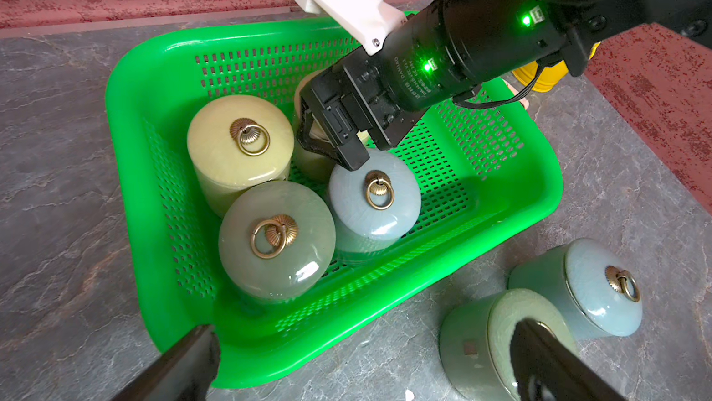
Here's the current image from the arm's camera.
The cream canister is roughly 79 mm across.
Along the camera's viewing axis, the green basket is 256 mm out.
